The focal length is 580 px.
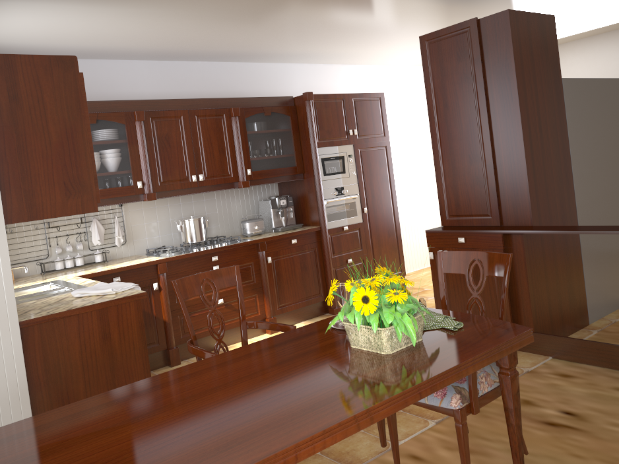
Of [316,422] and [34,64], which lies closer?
[316,422]

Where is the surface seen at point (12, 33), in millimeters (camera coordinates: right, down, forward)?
(-1911, -1278, 3691)

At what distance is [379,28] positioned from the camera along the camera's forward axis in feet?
15.8

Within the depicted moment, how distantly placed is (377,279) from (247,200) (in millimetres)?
3815

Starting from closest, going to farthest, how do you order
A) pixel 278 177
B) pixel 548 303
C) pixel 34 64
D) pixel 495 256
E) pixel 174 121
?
pixel 495 256 < pixel 34 64 < pixel 548 303 < pixel 174 121 < pixel 278 177

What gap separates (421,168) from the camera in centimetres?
707

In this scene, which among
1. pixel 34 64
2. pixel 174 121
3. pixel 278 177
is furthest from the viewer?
pixel 278 177

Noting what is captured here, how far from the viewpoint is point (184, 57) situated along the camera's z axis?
5.01 meters

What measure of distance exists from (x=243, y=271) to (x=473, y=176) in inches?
79.5

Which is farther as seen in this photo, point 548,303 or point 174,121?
point 174,121

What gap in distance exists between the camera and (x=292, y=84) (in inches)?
231

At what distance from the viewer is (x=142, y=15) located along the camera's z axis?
3642mm

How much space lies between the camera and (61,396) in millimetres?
2817

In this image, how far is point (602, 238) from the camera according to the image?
4308mm

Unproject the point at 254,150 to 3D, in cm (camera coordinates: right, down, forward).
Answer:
(-48, -71, 507)

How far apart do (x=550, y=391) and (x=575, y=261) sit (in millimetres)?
1216

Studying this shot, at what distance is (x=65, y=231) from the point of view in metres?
4.56

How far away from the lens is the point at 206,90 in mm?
5284

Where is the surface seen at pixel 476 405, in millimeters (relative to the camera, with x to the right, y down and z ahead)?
(547, 565, 1949)

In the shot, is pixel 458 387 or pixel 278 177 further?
pixel 278 177

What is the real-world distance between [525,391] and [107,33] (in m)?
3.48

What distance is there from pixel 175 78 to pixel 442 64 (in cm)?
238

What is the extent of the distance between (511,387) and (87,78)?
4.08 meters
